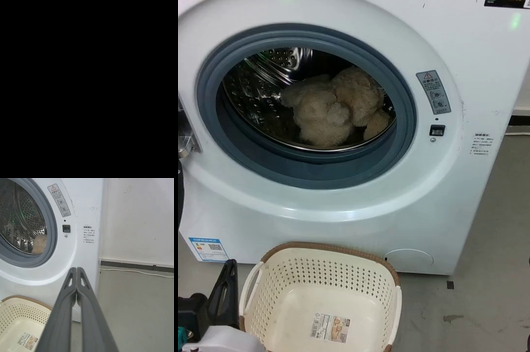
<question>Can you tell how far pixel (19, 342) is from the camera? Tell me briefly.</question>
<answer>Roughly 49.9 cm.</answer>
<question>What is the depth value of pixel (45, 212)? Tell me briefly.</question>
<answer>Roughly 31.5 cm.</answer>
<question>Checking: how far is pixel (126, 206) from my camera right now? Tell me briefly.</question>
<answer>Approximately 74.7 cm.</answer>
<question>How far is pixel (67, 240) from where the picture was taken? Tell me briefly.</question>
<answer>The camera is 35.6 cm from pixel (67, 240).</answer>
<question>Judging from the image, how far is pixel (67, 240) from pixel (19, 342)? Tell me briefly.</question>
<answer>About 51.4 cm apart.</answer>
<question>What is the distance between the camera and pixel (170, 197)? Tell me briefly.</question>
<answer>68.5 cm from the camera.</answer>
